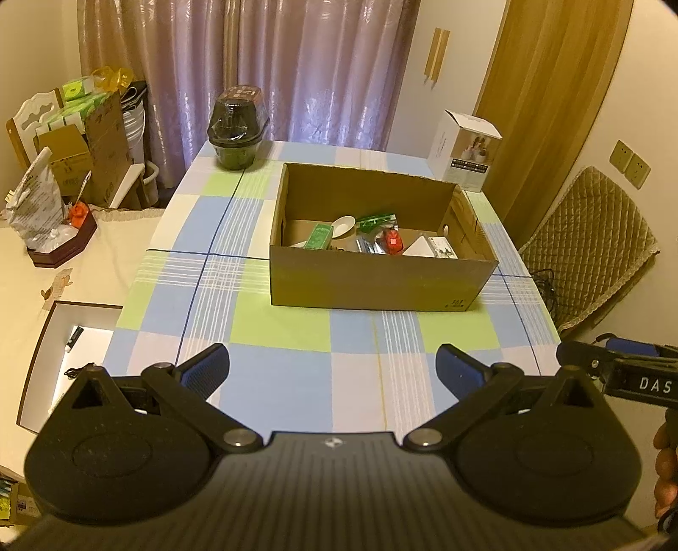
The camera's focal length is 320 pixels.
Input: between the dark wrapped container at pixel x=237, y=127 and the checked tablecloth at pixel x=280, y=330 which is further from camera
Output: The dark wrapped container
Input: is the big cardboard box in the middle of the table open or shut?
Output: open at the top
Input: which one is more distant the cardboard box at pixel x=373, y=275 or the point at pixel x=344, y=224
Output: The point at pixel x=344, y=224
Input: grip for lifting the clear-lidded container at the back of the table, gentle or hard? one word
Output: gentle
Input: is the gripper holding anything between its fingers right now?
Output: No, there's nothing between the fingers.
Input: From the camera, how far is the point at pixel x=443, y=248? Give it in centimeters.
Output: Approximately 55.5 centimetres
